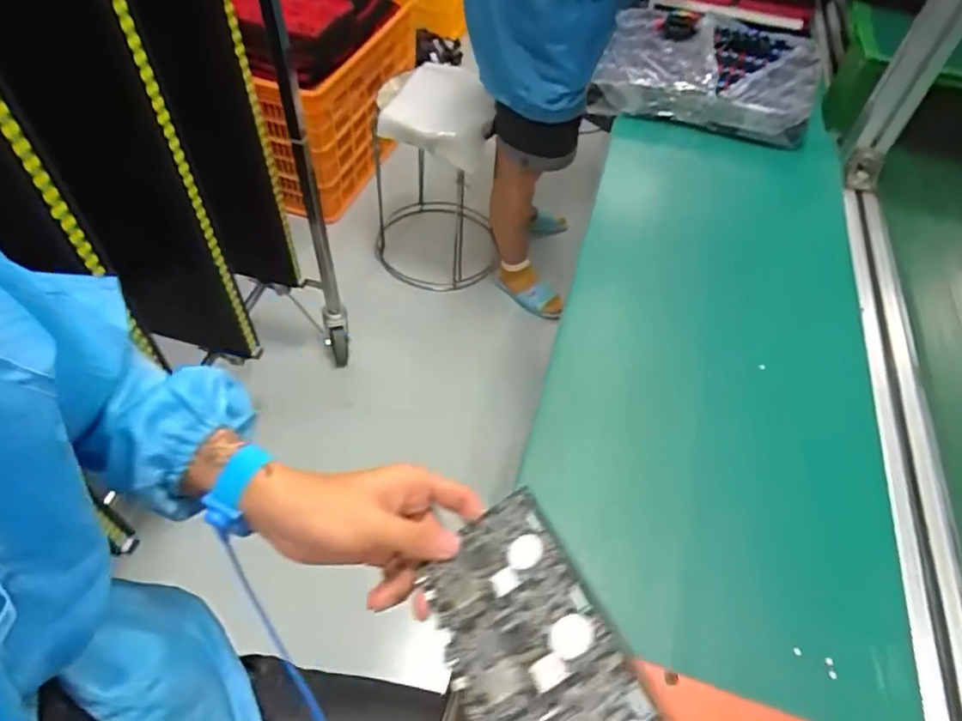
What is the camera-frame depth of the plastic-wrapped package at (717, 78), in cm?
89.5
